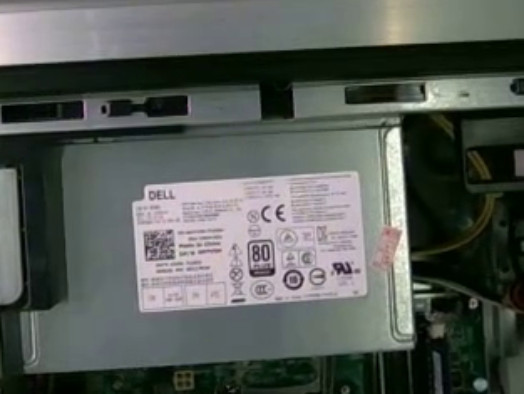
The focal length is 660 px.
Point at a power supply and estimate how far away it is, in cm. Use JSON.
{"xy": [225, 252], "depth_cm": 22.4}
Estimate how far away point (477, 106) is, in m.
0.218
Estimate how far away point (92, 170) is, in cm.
22.3
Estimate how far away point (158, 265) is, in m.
0.223
